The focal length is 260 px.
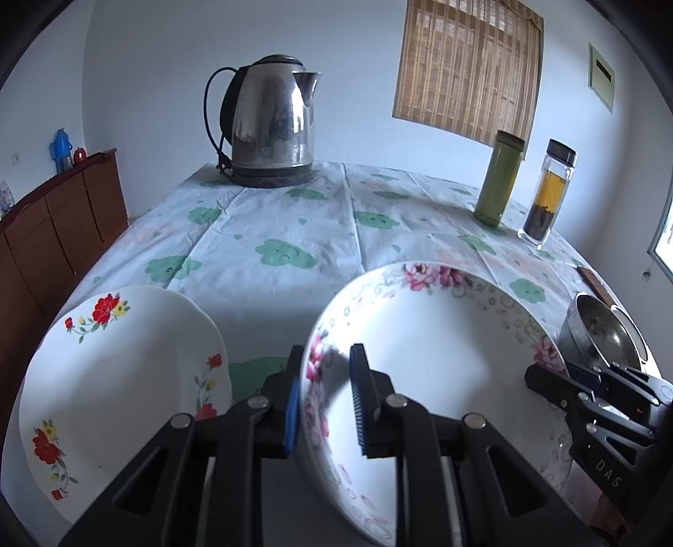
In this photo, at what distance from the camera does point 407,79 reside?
122.4 cm

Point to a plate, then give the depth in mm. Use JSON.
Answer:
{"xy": [117, 370], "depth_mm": 131}

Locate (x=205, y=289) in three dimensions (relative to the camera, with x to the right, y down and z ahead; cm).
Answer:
(-10.9, 0.2, 20.9)

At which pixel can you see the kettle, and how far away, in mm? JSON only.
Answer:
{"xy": [269, 122], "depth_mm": 366}

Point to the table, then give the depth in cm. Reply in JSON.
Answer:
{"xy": [294, 219], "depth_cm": 32.5}

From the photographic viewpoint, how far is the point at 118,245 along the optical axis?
0.248m

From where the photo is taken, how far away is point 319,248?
27.8 cm

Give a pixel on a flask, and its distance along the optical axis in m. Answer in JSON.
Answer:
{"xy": [498, 179], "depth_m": 0.368}

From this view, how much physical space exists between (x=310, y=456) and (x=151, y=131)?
7.224 feet

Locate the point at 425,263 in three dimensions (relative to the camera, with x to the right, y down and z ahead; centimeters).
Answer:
(6.5, -1.6, 16.5)

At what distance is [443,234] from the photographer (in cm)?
34.3

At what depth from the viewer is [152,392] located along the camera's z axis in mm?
129

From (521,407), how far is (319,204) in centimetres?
35.0

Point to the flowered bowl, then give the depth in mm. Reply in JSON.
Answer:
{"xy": [428, 358], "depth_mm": 149}

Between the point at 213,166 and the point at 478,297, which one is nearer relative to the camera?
the point at 478,297

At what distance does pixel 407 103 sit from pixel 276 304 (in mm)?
1782

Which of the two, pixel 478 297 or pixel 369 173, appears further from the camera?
pixel 369 173

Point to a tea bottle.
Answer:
(546, 196)

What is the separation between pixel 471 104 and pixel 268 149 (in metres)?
1.789

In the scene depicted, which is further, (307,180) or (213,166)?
(213,166)

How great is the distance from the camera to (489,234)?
0.380 m

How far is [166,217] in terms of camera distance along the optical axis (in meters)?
0.310

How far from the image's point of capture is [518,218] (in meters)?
0.511
